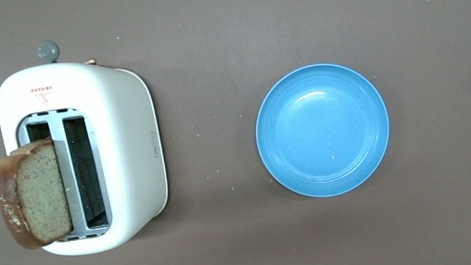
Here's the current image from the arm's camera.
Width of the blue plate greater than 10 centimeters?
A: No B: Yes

B

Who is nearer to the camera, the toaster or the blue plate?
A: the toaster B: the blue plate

A

